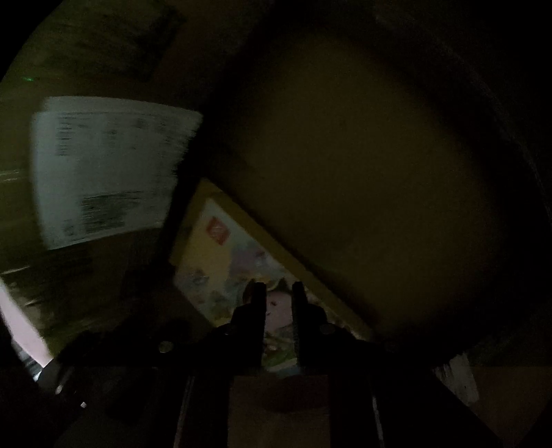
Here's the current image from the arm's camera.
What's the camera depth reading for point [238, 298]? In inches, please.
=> Approximately 6.6 inches
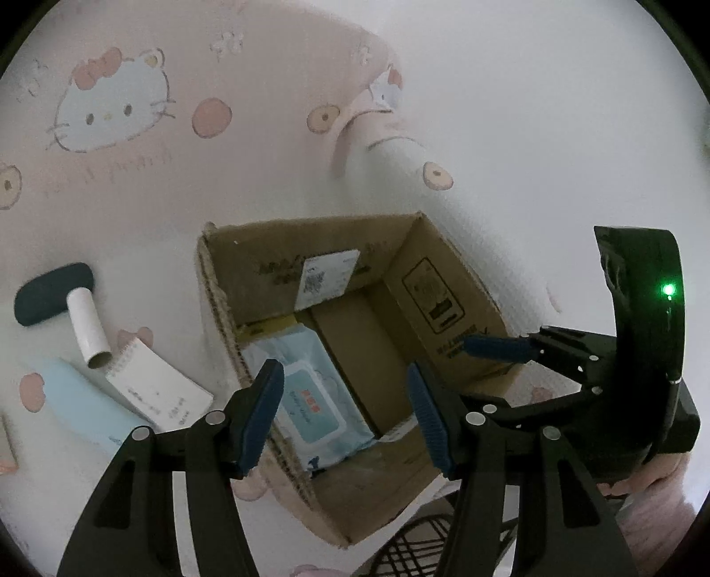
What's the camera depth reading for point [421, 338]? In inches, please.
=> Approximately 15.5 inches
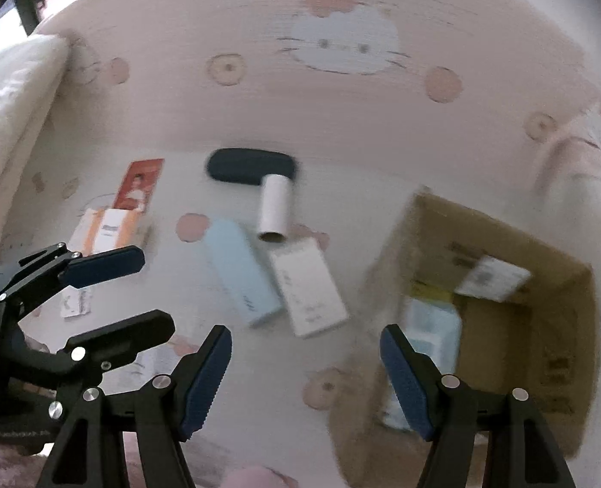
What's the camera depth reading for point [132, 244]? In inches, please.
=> Approximately 14.1 inches
